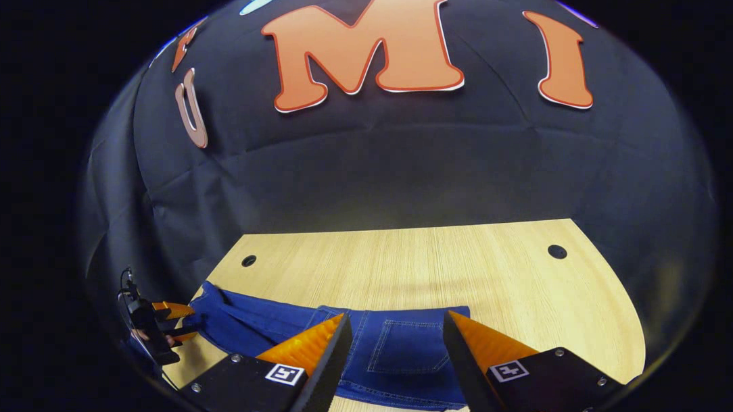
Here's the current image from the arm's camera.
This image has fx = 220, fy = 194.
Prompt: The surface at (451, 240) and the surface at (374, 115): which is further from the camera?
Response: the surface at (451, 240)

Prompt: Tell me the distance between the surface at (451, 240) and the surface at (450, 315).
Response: about 16.9 inches

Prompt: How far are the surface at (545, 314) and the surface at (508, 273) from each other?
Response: about 5.5 inches

